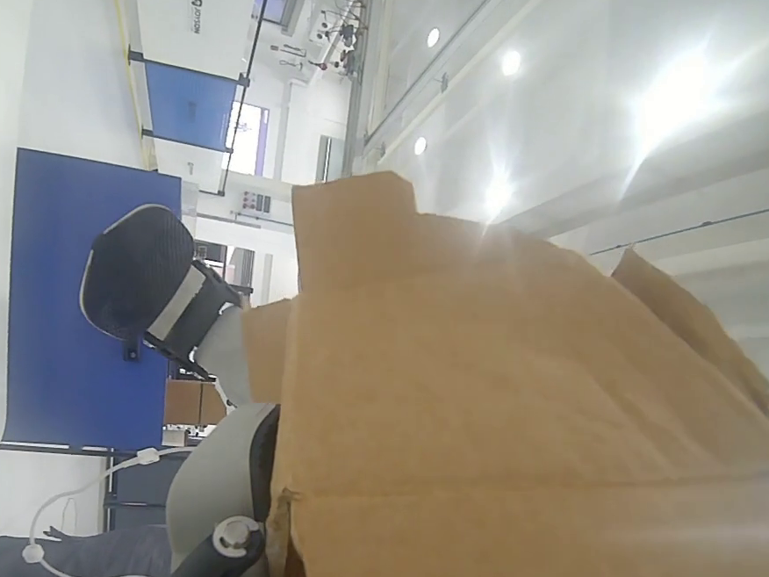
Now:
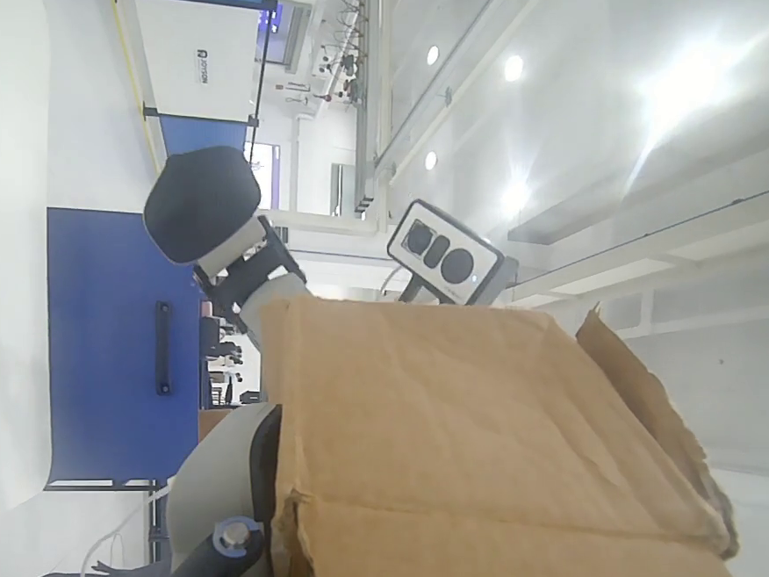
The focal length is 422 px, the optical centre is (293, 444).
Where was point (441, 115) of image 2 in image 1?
[436, 100]
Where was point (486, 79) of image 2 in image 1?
[483, 70]
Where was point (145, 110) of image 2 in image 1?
[130, 53]
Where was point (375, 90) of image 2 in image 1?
[372, 65]
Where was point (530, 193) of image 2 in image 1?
[512, 192]
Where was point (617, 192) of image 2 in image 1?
[601, 199]
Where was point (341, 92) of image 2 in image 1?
[338, 62]
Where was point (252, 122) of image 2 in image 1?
[242, 81]
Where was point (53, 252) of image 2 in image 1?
[20, 197]
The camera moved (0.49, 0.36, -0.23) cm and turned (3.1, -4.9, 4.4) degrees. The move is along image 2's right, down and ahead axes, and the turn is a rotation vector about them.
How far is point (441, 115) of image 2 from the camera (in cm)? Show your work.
In image 1: (436, 100)
Lens distortion: too large to triangulate
Estimated depth: about 462.9 cm
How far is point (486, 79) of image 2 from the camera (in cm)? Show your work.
In image 1: (483, 70)
Lens distortion: too large to triangulate
Estimated depth: about 436.7 cm
